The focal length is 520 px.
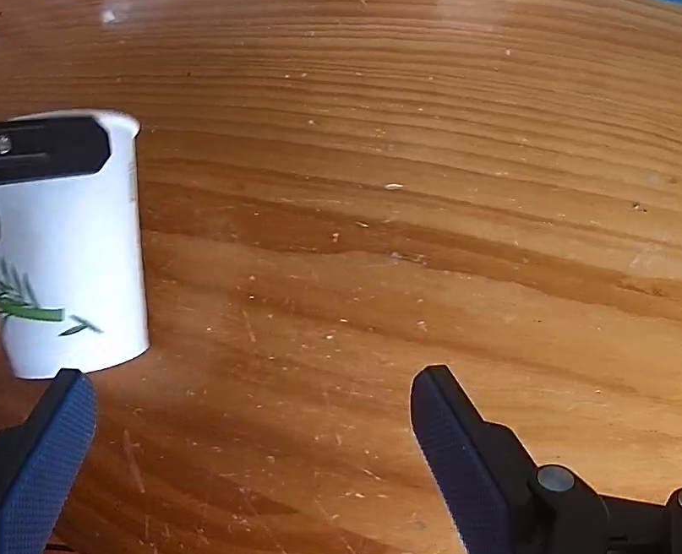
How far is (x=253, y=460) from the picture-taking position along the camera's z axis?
171mm

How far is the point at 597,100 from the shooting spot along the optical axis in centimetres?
18.5

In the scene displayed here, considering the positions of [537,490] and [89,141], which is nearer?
[537,490]

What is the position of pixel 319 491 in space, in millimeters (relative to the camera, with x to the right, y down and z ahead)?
(-5, 71, 163)

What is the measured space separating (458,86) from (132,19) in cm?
20.0

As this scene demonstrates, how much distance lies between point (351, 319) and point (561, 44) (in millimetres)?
148

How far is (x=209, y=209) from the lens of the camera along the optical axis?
8.23 inches

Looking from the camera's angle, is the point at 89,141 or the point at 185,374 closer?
the point at 89,141

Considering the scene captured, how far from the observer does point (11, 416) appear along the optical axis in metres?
0.20

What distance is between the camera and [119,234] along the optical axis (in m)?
0.15

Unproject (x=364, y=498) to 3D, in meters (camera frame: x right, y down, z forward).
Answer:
(0.010, 0.072, 0.160)

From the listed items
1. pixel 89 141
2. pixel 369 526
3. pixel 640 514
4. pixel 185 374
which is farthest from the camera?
pixel 185 374

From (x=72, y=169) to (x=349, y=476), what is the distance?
129mm

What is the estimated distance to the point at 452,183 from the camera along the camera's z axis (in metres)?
0.19

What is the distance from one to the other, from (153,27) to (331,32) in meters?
0.11

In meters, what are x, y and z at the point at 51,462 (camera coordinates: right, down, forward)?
(-0.052, 0.036, 0.082)

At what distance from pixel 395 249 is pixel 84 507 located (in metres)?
0.16

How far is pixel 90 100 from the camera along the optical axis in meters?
0.25

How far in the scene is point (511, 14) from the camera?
0.21m

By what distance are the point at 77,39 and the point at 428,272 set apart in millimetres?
264

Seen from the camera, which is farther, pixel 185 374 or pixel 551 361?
pixel 185 374

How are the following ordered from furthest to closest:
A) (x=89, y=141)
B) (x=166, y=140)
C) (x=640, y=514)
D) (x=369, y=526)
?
(x=166, y=140) → (x=369, y=526) → (x=89, y=141) → (x=640, y=514)

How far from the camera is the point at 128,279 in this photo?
16.2cm
